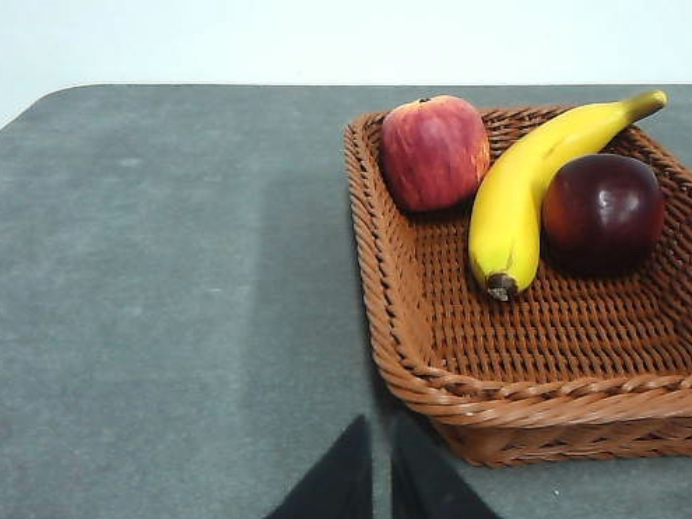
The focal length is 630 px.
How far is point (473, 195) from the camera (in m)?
0.407
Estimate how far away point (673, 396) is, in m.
0.214
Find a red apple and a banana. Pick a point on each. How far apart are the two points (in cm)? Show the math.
Red apple: pixel (435, 146), depth ~ 38.1 cm
Banana: pixel (503, 234), depth ~ 33.6 cm
Offset across the image ~ 6.5 cm
Depth offset = 38.1 - 33.6 = 4.5 cm
Total distance = sqrt(offset across the image**2 + depth offset**2) = sqrt(6.5**2 + 4.5**2) = 7.9 cm
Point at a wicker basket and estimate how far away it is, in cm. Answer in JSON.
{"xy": [684, 356], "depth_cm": 31.0}
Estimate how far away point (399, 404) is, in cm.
29.0
